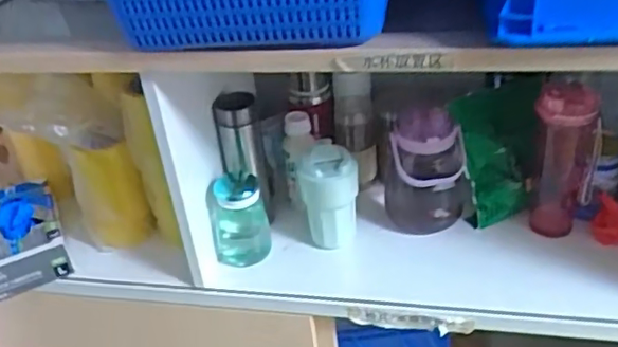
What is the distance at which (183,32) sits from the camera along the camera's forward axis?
2.254 ft

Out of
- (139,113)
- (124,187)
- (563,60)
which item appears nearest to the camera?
(563,60)

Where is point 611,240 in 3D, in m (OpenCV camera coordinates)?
(0.424, 0.094, 0.927)

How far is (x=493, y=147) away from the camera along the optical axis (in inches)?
38.84

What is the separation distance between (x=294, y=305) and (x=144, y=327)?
12.89 inches

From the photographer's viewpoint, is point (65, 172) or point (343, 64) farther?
point (65, 172)

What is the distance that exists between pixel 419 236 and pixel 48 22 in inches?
24.91

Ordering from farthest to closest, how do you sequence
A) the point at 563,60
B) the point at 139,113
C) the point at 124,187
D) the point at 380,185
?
the point at 380,185 → the point at 124,187 → the point at 139,113 → the point at 563,60

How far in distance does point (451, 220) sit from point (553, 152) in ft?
0.583

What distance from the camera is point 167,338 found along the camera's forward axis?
1097 mm

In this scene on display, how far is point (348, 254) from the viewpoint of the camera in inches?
39.01

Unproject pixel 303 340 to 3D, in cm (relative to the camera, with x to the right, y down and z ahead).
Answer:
(-0.9, 26.6, 103.9)

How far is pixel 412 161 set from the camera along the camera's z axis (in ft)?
3.122

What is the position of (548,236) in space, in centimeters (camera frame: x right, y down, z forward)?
(35.6, 9.4, 97.9)

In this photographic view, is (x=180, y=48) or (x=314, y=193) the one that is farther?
(x=314, y=193)

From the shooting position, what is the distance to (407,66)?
68.0 cm

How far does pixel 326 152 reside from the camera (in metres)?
0.929

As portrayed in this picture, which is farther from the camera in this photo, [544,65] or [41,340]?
[41,340]

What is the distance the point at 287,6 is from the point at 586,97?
44.1cm

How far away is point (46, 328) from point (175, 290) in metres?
0.322

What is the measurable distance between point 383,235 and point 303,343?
218 millimetres

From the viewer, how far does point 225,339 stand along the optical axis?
1075mm

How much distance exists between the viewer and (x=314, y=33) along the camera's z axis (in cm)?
66.8
